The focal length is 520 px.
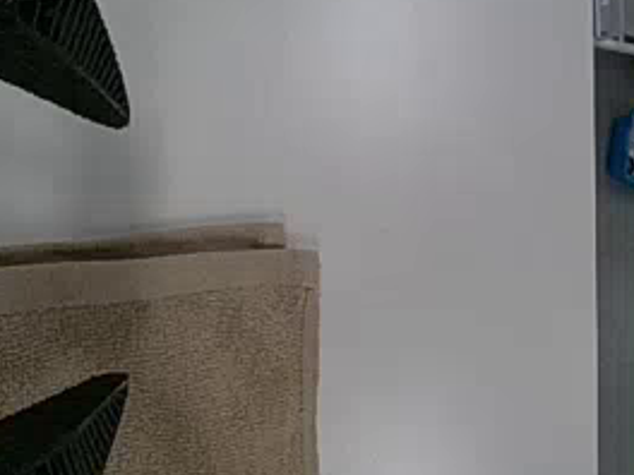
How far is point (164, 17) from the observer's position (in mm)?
215

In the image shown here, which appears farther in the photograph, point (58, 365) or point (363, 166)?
point (363, 166)

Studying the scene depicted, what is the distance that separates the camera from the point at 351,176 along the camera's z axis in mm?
258

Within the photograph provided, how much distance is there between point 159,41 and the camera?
0.21m

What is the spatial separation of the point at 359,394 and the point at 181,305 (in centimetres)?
10.3

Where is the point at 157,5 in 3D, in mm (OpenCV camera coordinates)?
(-64, -94, 213)

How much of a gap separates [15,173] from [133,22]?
74 millimetres

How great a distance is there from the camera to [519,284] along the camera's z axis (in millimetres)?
315

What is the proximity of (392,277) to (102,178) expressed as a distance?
0.480 feet

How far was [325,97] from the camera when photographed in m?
0.25

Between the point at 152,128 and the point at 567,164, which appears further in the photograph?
the point at 567,164

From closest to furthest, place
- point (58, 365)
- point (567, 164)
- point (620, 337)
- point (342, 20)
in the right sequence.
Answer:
point (58, 365), point (342, 20), point (567, 164), point (620, 337)

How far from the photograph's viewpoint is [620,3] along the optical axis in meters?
1.59

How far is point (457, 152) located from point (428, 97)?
0.115 feet

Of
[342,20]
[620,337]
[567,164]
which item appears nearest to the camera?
[342,20]

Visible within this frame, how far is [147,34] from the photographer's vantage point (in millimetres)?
211

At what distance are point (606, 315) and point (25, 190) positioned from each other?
6.186 feet

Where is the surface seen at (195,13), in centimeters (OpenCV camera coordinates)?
(-5.1, -9.4, 22.0)

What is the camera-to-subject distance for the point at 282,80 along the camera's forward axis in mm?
240

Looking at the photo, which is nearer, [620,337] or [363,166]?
[363,166]

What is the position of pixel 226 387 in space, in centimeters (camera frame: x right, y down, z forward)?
(-3.9, 6.5, 22.6)

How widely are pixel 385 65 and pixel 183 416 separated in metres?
0.19

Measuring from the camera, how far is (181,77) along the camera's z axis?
21.8cm
